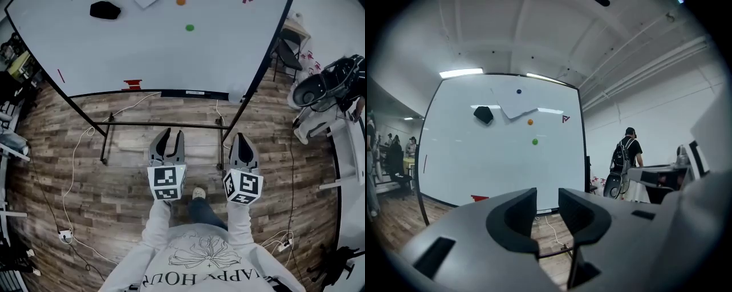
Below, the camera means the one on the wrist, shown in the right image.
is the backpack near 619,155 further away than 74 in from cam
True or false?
False.
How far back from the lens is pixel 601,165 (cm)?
I'd say 253.1 cm.
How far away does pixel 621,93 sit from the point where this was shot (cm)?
I'd say 190.3 cm.
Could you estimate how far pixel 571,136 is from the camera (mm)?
Estimated at 563 mm.
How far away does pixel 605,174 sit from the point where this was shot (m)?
2.336 m, roughly.
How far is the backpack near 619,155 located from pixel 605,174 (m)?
Around 1.502 m.
